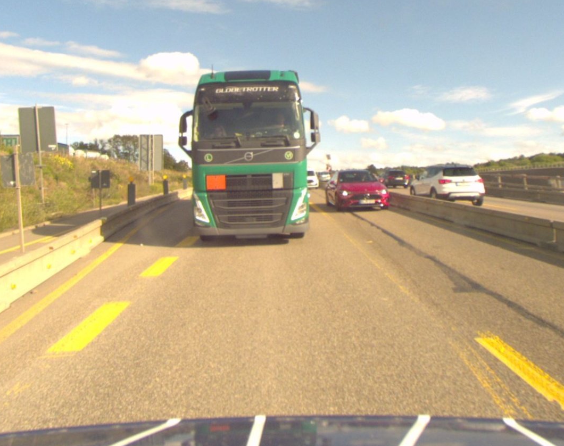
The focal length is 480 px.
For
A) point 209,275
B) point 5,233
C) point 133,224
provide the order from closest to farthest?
point 209,275 → point 5,233 → point 133,224

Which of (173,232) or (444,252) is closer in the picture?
(444,252)

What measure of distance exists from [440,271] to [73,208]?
14.7m

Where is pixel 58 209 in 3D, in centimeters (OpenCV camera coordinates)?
(-765, -46, 1623)

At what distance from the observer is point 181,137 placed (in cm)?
980

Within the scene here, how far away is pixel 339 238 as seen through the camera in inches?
448

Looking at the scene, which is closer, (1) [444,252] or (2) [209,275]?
(2) [209,275]

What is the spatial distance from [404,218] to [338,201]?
10.6 feet

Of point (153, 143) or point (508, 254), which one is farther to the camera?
point (153, 143)

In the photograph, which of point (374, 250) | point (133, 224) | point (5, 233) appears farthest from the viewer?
point (133, 224)

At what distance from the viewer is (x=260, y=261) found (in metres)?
8.99

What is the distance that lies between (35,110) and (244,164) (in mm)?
10805

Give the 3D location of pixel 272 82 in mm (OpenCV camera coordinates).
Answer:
(-225, -3190, 10727)

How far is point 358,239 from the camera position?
1116 cm

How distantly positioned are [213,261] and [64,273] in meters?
2.65

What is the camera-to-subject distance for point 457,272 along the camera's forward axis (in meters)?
7.48

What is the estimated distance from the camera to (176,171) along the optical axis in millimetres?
71750

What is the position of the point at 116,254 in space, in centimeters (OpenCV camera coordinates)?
(-347, 64, 1011)

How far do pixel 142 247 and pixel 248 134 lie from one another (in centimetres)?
361

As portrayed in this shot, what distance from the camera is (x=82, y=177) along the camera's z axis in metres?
34.7

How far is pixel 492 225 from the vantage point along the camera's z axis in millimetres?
10814

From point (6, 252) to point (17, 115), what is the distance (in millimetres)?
7771

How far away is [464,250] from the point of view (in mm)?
9375
